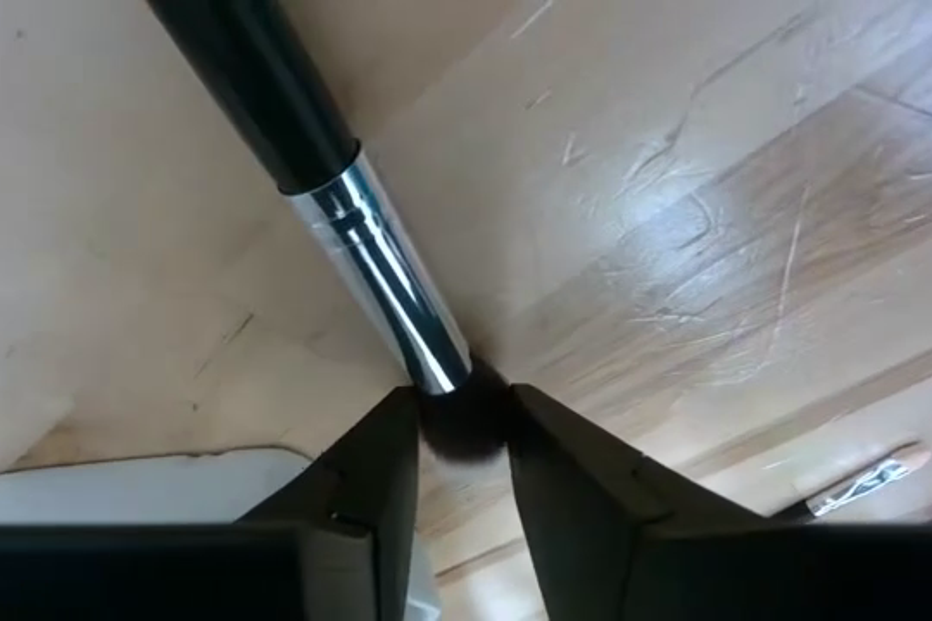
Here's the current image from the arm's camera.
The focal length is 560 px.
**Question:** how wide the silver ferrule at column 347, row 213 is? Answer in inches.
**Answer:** 0.5 inches

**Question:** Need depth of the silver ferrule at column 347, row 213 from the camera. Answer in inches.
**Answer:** 3.0 inches

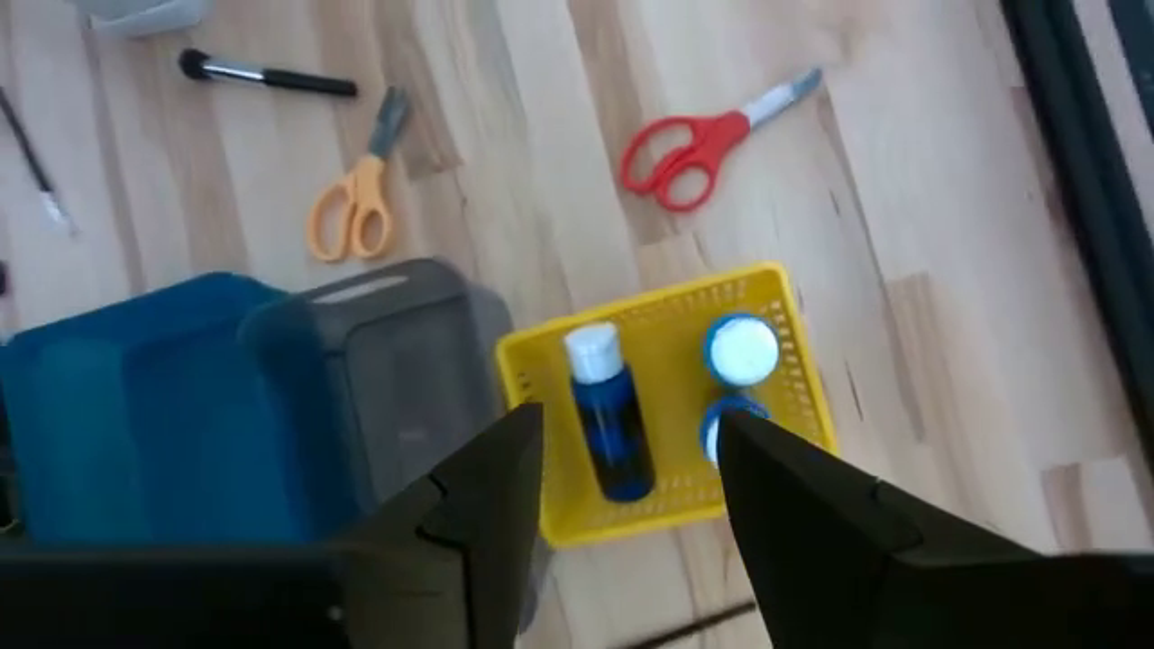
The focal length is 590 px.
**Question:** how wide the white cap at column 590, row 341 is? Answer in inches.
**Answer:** 1.0 inches

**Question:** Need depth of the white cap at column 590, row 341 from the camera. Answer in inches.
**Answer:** 11.6 inches

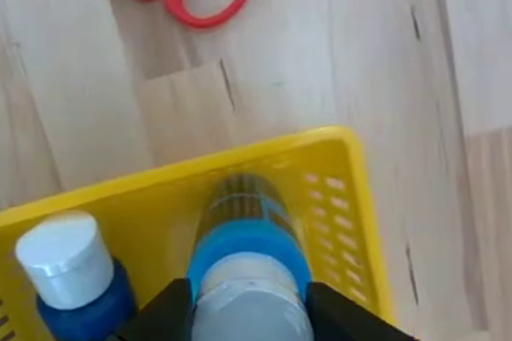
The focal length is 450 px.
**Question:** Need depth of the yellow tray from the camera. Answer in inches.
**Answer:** 7.9 inches

